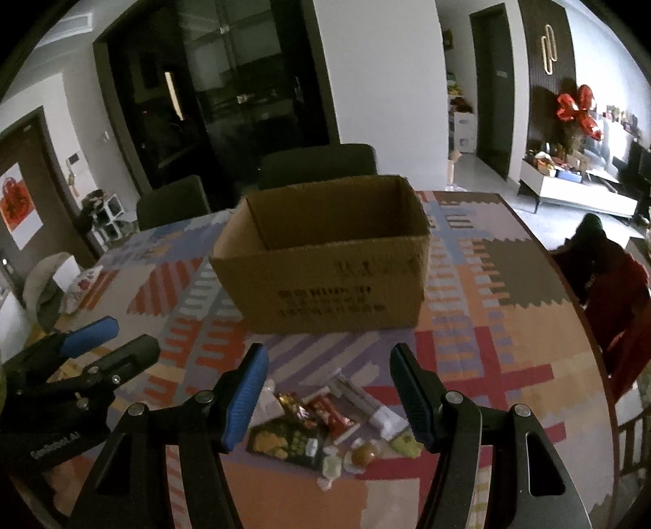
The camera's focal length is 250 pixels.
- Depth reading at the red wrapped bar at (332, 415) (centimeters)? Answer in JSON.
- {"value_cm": 24.0}
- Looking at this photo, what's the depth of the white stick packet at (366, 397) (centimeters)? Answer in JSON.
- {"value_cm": 25.3}
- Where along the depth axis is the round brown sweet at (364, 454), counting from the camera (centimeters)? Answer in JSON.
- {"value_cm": 20.8}
